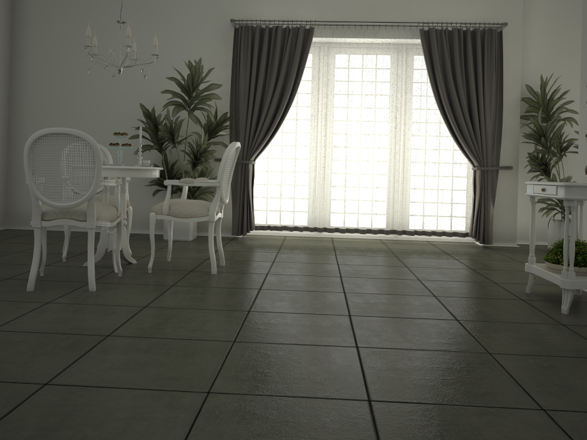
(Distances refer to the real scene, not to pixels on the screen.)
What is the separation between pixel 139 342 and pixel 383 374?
114 cm

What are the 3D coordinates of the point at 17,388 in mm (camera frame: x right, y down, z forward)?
(-1009, 612, 2064)

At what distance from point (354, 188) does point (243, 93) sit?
1.78 metres

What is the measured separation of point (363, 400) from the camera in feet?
6.76

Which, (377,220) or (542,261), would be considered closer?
(542,261)

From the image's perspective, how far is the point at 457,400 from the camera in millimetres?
2096

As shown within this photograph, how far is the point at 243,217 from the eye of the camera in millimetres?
6637

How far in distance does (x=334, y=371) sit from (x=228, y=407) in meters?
0.55

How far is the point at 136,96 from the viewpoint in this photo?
6.84 meters

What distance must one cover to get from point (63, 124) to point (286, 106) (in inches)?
113

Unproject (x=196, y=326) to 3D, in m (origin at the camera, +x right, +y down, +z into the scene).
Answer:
(-0.51, 0.55, 2.93)

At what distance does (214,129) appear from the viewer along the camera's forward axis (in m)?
6.42

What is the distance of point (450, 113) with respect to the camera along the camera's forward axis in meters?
6.41

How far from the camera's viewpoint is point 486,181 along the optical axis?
6478 mm

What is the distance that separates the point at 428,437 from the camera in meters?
1.80

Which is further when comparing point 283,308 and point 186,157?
point 186,157

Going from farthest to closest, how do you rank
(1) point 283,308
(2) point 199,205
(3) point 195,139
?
(3) point 195,139
(2) point 199,205
(1) point 283,308

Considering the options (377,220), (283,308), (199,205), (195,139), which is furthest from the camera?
(377,220)

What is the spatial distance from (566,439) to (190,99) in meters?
5.14

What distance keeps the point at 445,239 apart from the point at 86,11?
5404 mm

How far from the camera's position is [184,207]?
14.3 feet

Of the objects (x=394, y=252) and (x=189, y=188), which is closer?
(x=394, y=252)

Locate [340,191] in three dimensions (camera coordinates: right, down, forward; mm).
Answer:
(576, -358, 6825)
